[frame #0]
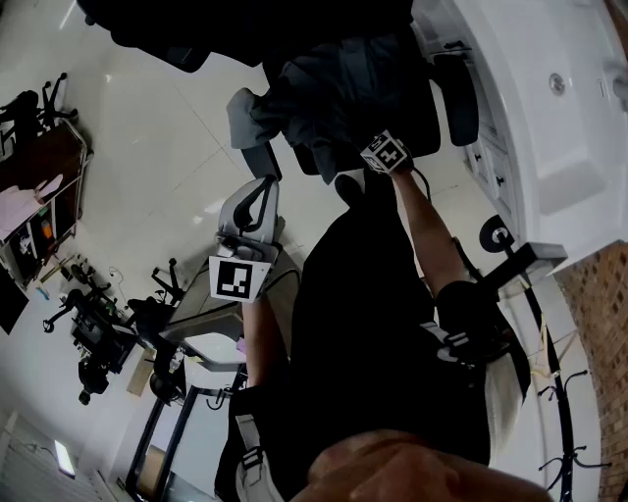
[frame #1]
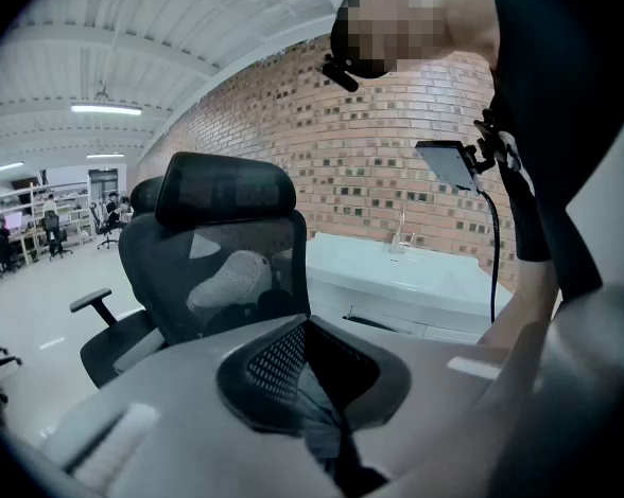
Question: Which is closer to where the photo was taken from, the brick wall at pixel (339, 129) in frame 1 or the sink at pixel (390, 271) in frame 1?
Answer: The sink.

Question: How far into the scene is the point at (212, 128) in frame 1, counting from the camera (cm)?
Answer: 133.6 cm.

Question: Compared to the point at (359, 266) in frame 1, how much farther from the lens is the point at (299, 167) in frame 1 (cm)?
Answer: 36.4 cm.

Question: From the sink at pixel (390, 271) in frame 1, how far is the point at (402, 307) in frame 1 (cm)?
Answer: 16.0 cm.

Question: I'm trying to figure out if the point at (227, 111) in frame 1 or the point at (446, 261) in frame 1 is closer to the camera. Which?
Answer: The point at (446, 261) in frame 1.

